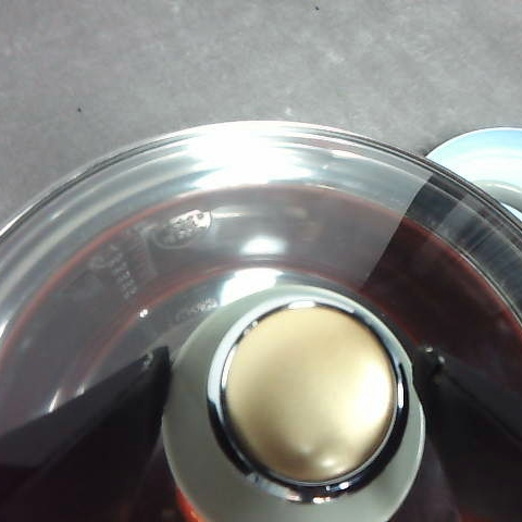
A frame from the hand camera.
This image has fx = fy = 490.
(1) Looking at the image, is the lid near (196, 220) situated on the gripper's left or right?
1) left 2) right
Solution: 1
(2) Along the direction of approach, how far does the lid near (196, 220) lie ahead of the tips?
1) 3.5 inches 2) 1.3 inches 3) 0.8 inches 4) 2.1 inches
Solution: 1
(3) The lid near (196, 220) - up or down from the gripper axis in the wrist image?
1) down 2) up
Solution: 2
